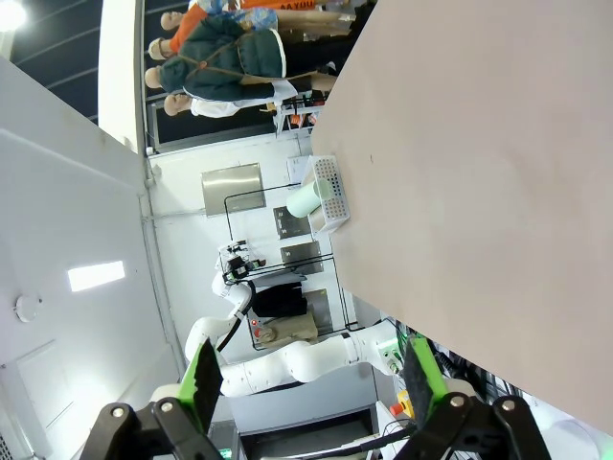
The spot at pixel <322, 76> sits 2.5 m from the camera.
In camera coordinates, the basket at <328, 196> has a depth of 0.9 m.
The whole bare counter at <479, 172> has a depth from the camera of 0.4 m.
